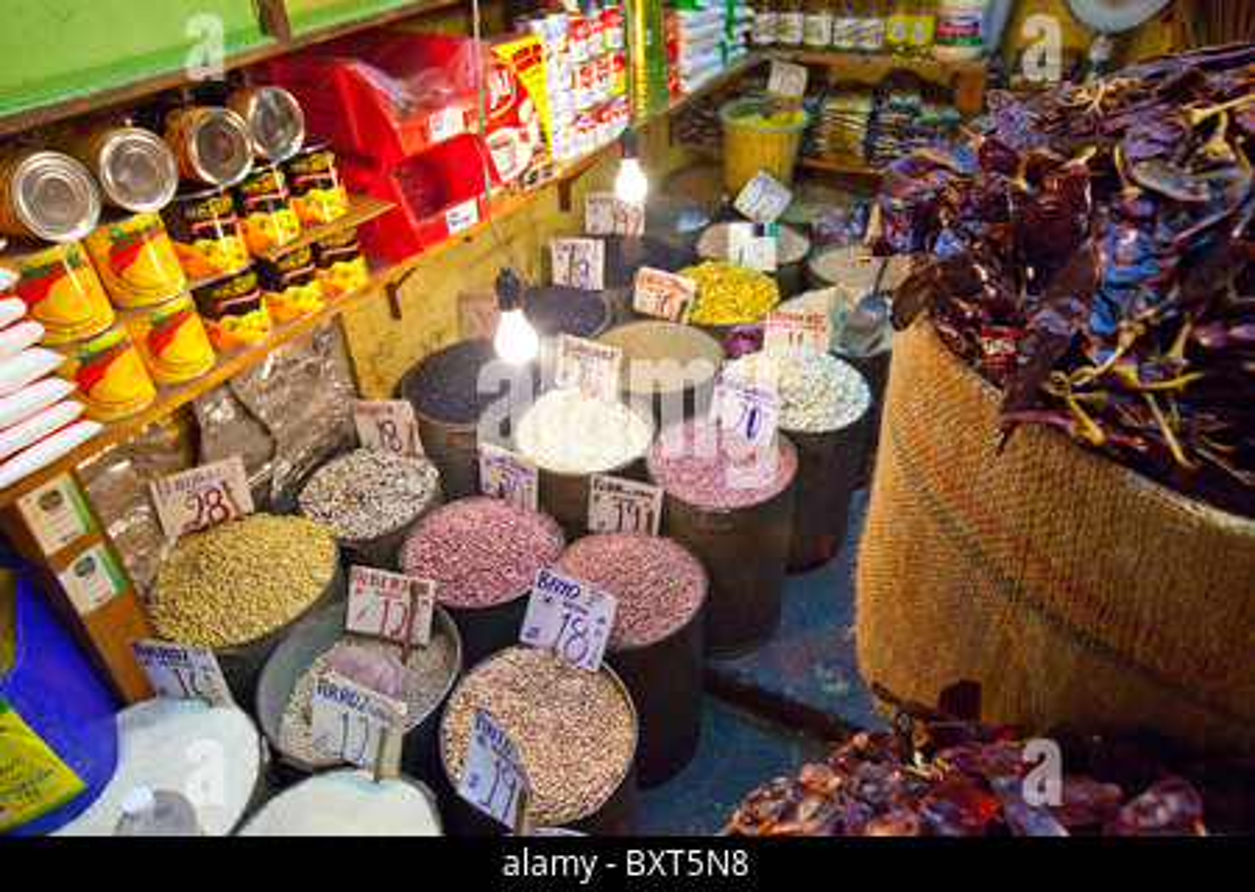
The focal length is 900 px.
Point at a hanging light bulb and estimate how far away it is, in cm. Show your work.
Position in the image: (514, 324)
Edges: (503, 271), (520, 363)
Size in the image = sqrt((520 - 503)^2 + (363 - 271)^2) = 94 px
Physical size: about 13.6 cm
Depth = focal length * physical size / size in the image = 900 * 13.6 / 94 = 130.2 cm
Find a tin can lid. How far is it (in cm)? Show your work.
Position in the image: (54, 196)
Edges: (23, 160), (87, 232)
Size in the image = sqrt((87 - 23)^2 + (232 - 160)^2) = 96 px
Physical size: about 9.3 cm
Depth = focal length * physical size / size in the image = 900 * 9.3 / 96 = 87.2 cm
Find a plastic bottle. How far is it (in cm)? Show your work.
Position in the image: (157, 815)
Edges: (124, 812), (199, 823)
Size in the image = sqrt((199 - 124)^2 + (823 - 812)^2) = 76 px
Physical size: about 7.9 cm
Depth = focal length * physical size / size in the image = 900 * 7.9 / 76 = 93.6 cm
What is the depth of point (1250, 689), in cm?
64.8
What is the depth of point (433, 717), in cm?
115.2
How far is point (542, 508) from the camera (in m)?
1.49
